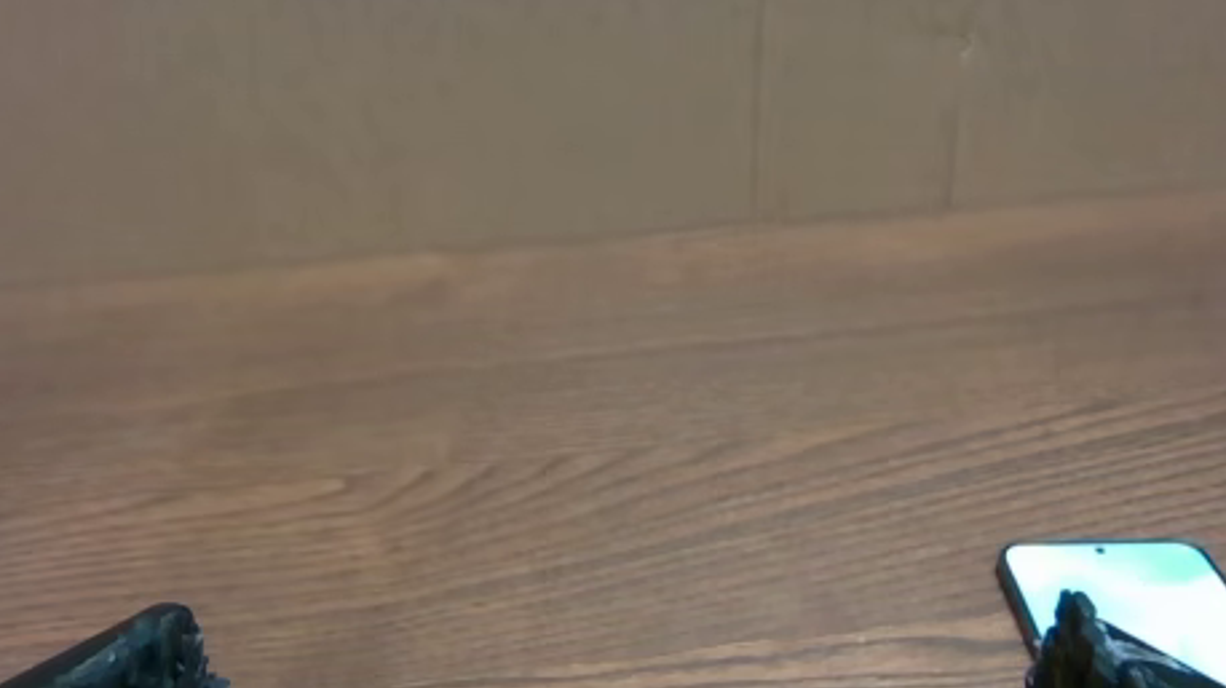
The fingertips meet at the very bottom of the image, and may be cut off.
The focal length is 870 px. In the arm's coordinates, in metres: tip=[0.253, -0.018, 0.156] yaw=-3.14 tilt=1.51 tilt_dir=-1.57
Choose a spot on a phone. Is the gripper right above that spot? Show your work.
Phone: at (1165, 606)
Where the gripper would land: below the picture
Error right in the picture ≈ 0.181 m
Error up in the picture ≈ 0.150 m
Picture right, in the arm's axes = (cos(yaw), sin(yaw)) = (cos(-3.14), sin(-3.14)) = (-1.000, -0.002)
Picture up, in the arm's axes = (-sin(yaw), cos(yaw)) = (0.002, -1.000)
Move = error right × picture right + error up × picture up = 0.181 × (-1.000, -0.002) + 0.150 × (0.002, -1.000) = (-0.181, -0.150) m
New position = tip + move = (0.253, -0.018) + (-0.181, -0.150) = (0.072, -0.168) m
Length of the move = √((-0.181)² + (-0.150)²) = 0.235 m
Lined up (within 0.02 m)? 0.235 ≥ 0.02, so no
